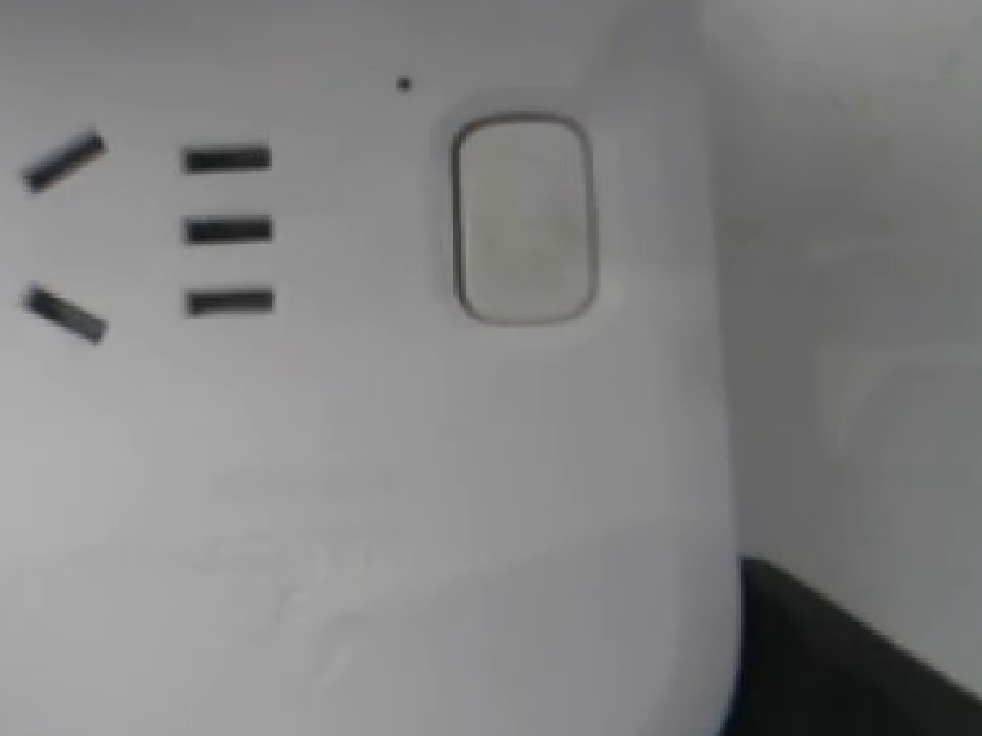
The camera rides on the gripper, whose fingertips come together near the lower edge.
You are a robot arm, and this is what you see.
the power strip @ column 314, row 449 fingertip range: 30 mm
